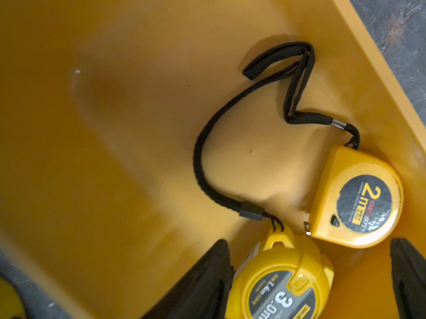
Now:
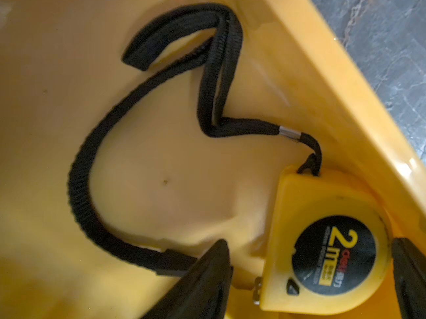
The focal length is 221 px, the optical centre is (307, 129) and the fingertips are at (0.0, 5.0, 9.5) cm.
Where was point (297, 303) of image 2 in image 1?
[337, 233]
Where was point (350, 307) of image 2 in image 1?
[371, 244]
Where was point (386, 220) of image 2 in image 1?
[400, 183]
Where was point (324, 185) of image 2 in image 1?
[361, 155]
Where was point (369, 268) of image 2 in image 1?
[385, 216]
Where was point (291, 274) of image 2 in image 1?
[335, 212]
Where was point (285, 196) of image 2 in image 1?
[336, 160]
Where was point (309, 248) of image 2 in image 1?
[348, 195]
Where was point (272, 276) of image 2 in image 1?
[322, 212]
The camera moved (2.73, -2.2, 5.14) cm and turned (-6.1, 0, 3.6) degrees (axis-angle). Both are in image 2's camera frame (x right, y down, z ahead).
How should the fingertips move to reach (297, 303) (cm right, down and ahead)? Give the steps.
Match in image 1: (337, 233)
Lens distortion: small
With the camera's turn undone = (337, 233) rotated by (6.1, 0, -3.6) degrees = (341, 204)
Shift in y = 204 - 303 = -99 px
Pixels from centre = 204 - 129 = 75 px
Depth = (focal length * move down - pixels from centre * move ahead) / shift = (221 * (-2.2) - 75 * 5.14) / (-99) = (-486.2 - 385.5) / (-99) = -871.7 / (-99) = 8.8 cm
Right of the camera ~ -0.4 cm
Down from the camera ~ 6.5 cm
Offset = (right, down, depth) - fingertips = (-0.4, 6.5, 8.8) - (0.0, 5.0, 9.5) = (-0.4, 1.5, -0.7) cm
Between the fingers? maybe
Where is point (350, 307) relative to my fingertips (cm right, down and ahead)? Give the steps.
Match in image 1: (371, 244)
Lens distortion: small
With the camera's turn undone = (371, 244) rotated by (6.1, 0, -3.6) degrees = (374, 212)
Shift in y = 212 - 307 = -95 px
Pixels from centre = 212 - 129 = 83 px
Depth = (focal length * move down - pixels from centre * move ahead) / shift = (221 * (-2.2) - 83 * 5.14) / (-95) = (-486.2 - 426.62) / (-95) = -912.82 / (-95) = 9.6 cm
Right of the camera ~ 1.9 cm
Down from the camera ~ 7.3 cm
Offset = (right, down, depth) - fingertips = (1.9, 7.3, 9.6) - (0.0, 5.0, 9.5) = (1.9, 2.3, 0.1) cm
Between the fingers? no
